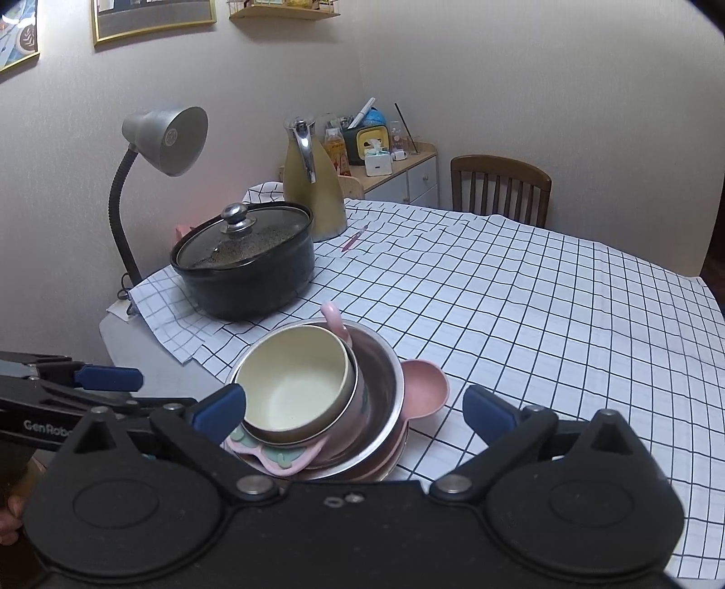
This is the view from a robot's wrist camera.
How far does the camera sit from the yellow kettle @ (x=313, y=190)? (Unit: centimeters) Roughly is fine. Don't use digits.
Seventy centimetres

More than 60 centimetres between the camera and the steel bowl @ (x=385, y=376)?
No

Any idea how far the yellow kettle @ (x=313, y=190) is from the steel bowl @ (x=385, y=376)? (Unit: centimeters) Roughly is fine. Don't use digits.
Fifty-one centimetres

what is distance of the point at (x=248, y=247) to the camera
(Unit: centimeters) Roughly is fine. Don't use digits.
Fifty centimetres

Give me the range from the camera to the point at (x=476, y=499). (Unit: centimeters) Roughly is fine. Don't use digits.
Five centimetres

